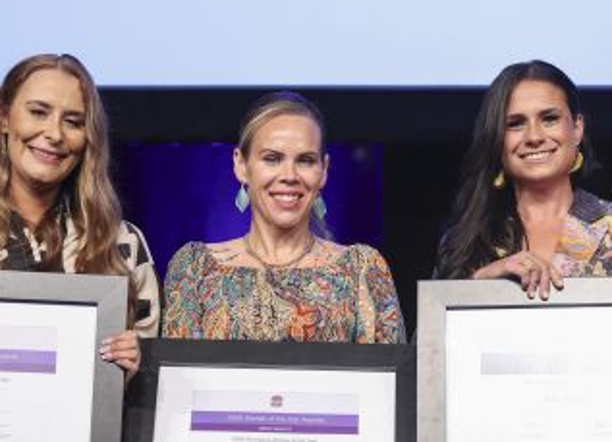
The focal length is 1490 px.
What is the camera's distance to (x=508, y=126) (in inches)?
88.2

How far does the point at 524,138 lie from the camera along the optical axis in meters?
2.22

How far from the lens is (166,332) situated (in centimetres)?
224

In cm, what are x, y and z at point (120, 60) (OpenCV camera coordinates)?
(-49, -42, 399)

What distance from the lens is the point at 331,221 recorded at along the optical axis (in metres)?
5.02

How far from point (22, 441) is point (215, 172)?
3.10 meters

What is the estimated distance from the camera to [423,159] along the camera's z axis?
5.18 meters

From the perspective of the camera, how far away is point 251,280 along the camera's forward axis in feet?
7.38

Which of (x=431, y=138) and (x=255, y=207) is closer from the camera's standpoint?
(x=255, y=207)

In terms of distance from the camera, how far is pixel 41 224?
2.26 meters

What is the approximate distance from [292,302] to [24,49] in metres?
2.04

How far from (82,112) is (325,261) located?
424 mm

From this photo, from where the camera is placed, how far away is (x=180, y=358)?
2.14 meters

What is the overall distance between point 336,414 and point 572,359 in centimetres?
34

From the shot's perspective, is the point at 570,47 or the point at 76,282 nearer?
the point at 76,282

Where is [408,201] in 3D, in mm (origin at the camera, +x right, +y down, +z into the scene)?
(354, -67, 5151)

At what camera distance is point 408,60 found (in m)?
3.95

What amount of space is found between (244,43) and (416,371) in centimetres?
201

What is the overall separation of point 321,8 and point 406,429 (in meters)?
2.07

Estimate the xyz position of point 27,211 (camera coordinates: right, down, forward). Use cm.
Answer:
(-41, -1, 227)

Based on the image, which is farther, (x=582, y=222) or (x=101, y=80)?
(x=101, y=80)
